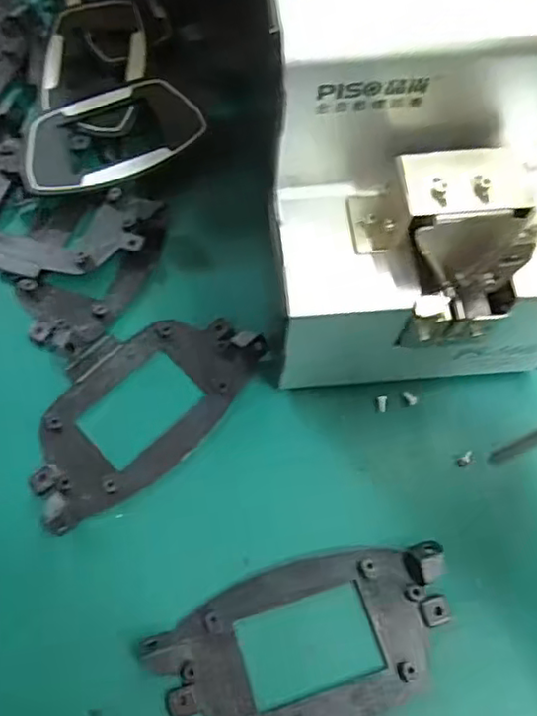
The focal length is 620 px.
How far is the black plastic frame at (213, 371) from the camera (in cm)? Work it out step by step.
Edges: (42, 522), (261, 335)
True size ≈ 13.5 cm
Apparent size = sqrt((261 - 42)^2 + (522 - 335)^2) = 288 px
Depth = focal length * true size / apparent size = 620 * 13.5 / 288 = 29.1 cm
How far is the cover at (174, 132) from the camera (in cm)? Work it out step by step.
Edges: (23, 174), (203, 114)
True size ≈ 10.5 cm
Apparent size = sqrt((203 - 23)^2 + (174 - 114)^2) = 190 px
Depth = focal length * true size / apparent size = 620 * 10.5 / 190 = 34.3 cm
